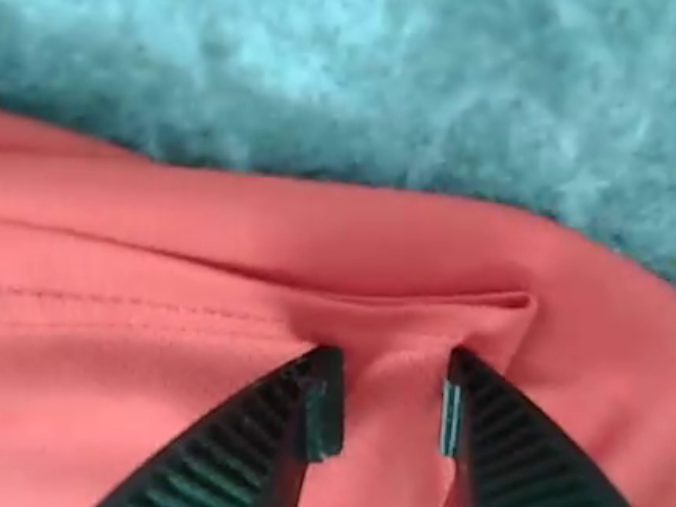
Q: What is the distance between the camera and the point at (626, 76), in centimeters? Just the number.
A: 9.1
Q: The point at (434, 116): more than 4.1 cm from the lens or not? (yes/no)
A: yes
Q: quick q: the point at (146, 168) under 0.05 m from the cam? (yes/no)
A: no
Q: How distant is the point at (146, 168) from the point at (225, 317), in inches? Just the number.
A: 1.1
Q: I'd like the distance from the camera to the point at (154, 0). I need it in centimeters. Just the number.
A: 9.4
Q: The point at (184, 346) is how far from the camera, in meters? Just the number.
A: 0.129
